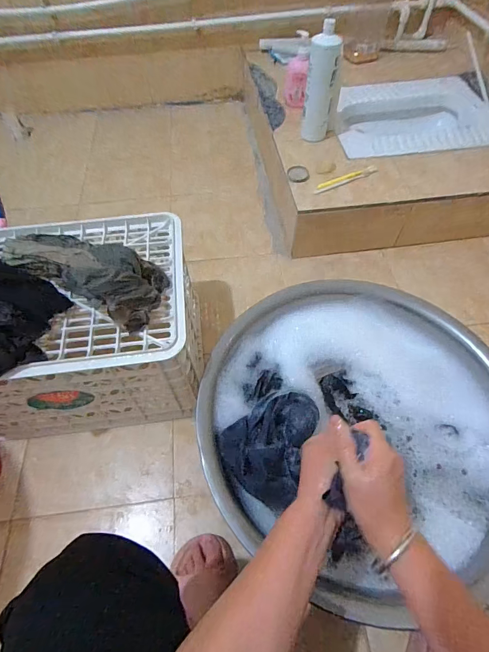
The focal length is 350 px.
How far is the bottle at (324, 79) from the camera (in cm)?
91.3
